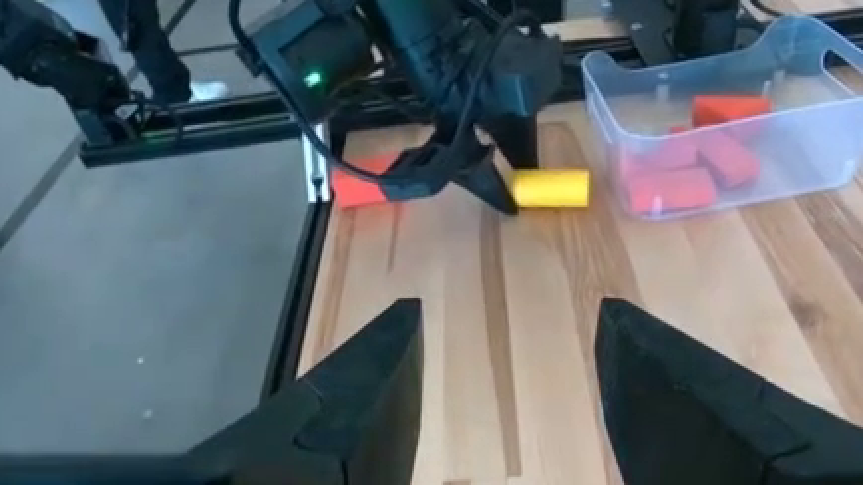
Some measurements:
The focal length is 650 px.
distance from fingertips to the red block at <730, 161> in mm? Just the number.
392

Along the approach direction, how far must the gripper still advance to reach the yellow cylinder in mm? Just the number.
380

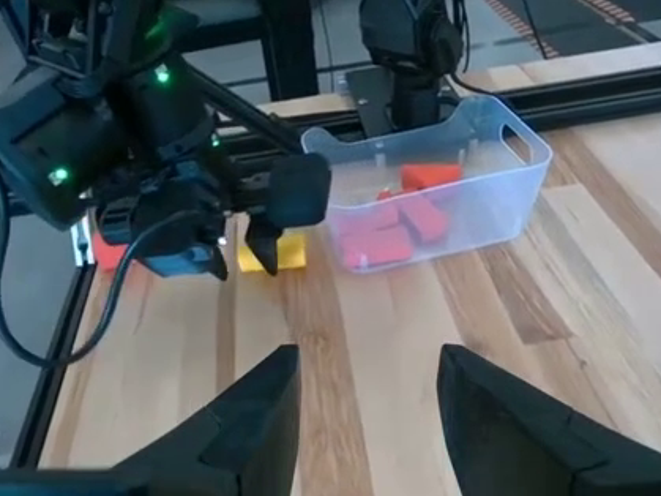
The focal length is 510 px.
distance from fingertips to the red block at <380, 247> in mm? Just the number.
333

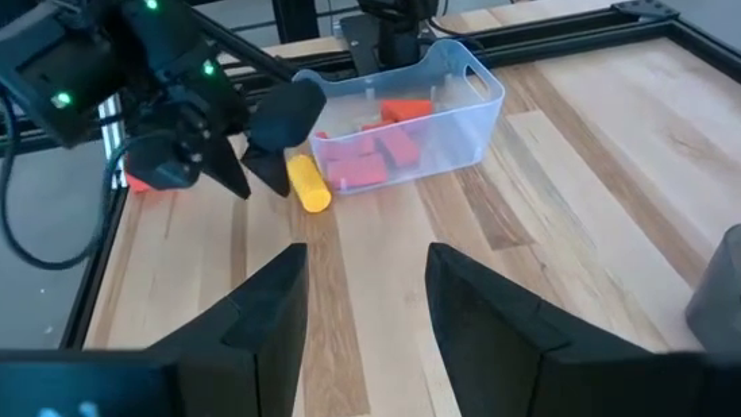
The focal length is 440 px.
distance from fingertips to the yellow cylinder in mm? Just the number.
322

